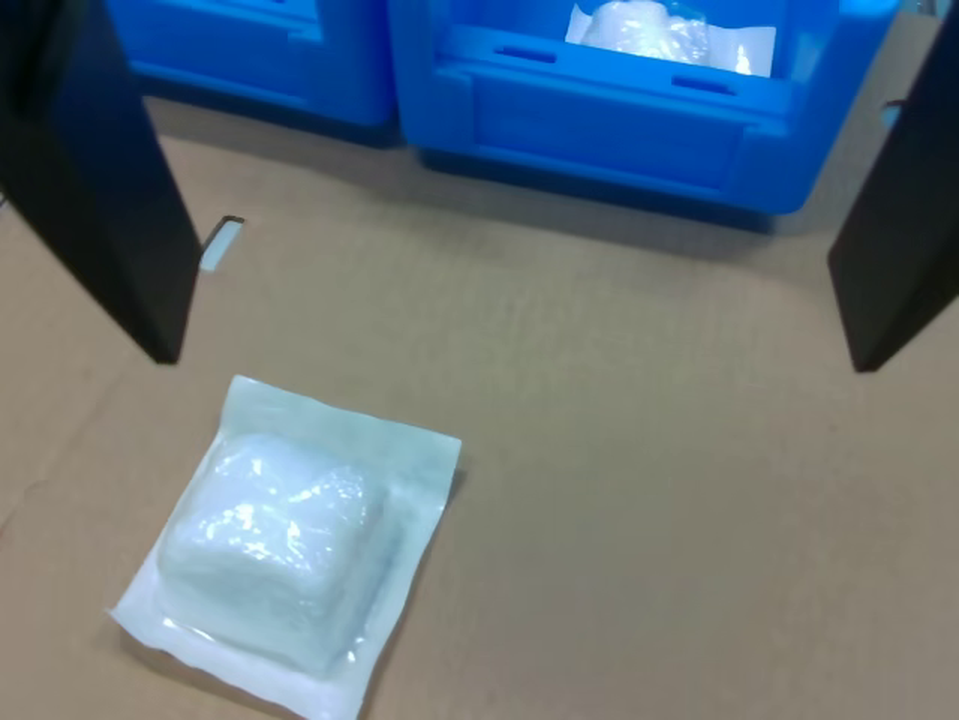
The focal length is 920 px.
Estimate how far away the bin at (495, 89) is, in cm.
30.8
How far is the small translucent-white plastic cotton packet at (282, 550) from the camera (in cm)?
24.6
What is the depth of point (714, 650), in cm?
25.0
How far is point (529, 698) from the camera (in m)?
0.240
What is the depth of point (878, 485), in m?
0.284
